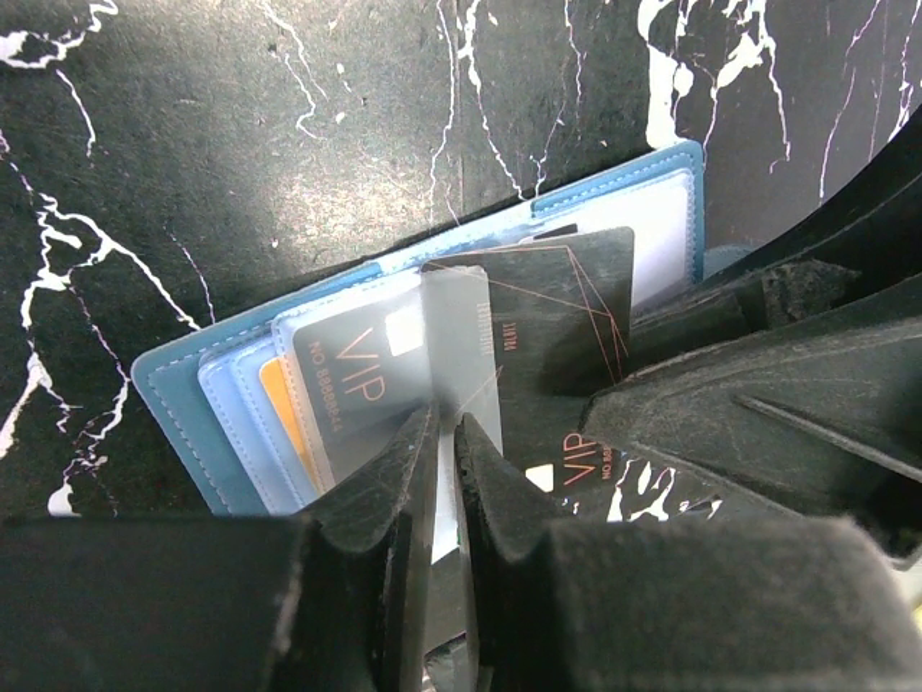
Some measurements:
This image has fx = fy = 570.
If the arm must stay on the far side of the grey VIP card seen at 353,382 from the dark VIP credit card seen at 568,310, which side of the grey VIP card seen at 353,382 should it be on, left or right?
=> Left.
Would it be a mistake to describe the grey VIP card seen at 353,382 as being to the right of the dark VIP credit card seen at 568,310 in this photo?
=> Yes.
